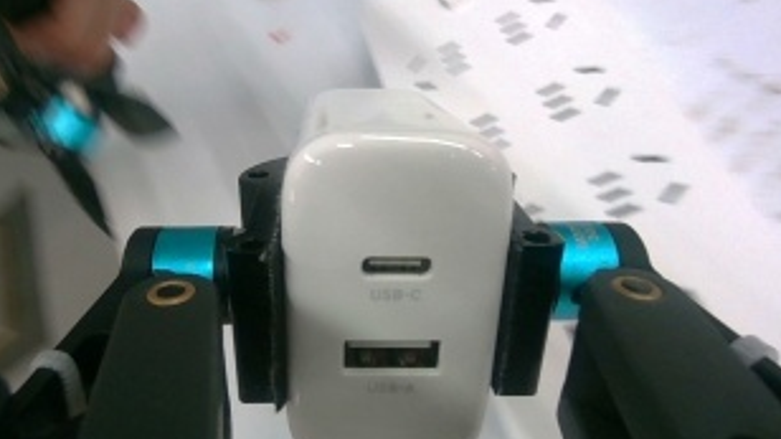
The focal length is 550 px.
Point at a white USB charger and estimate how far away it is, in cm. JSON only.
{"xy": [386, 183], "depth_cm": 8.0}
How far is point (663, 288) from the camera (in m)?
0.08
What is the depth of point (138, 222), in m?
0.32
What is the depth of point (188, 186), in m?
0.31
